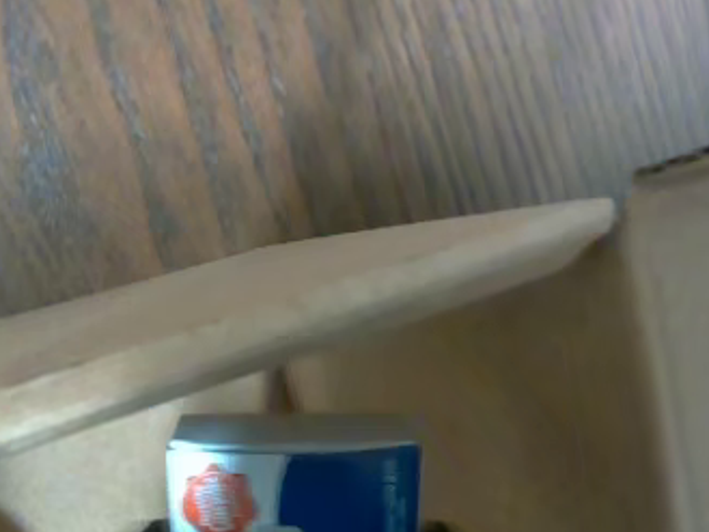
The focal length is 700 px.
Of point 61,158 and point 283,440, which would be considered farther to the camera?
point 61,158

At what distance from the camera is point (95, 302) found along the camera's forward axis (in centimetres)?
12.1

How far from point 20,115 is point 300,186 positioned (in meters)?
0.060

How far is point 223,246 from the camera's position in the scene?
0.150 metres

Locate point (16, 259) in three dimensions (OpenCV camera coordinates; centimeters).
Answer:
(-6.6, -0.1, 13.1)

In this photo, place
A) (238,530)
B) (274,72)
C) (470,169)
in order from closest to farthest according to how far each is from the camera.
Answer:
(238,530) < (274,72) < (470,169)

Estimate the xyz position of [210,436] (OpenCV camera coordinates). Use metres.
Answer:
(-0.017, 0.020, 0.080)

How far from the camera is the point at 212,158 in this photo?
0.149 metres

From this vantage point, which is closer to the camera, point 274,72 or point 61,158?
point 61,158

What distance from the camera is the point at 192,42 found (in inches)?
5.81

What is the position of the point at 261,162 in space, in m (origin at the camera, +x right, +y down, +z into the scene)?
(-0.021, -0.023, 0.154)

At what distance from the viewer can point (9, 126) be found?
130 mm

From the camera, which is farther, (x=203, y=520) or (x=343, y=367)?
(x=343, y=367)

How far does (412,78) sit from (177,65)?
57mm

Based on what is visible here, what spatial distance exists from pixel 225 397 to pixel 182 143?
5.5cm

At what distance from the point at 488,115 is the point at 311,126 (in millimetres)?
49

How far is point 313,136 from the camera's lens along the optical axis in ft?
0.525

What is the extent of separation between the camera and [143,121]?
0.467 feet

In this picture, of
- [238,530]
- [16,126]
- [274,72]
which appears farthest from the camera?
[274,72]

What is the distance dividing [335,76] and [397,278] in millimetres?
111

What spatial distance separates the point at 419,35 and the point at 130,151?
0.248ft

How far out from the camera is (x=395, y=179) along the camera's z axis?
17.0 centimetres

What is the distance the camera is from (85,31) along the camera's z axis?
0.450ft
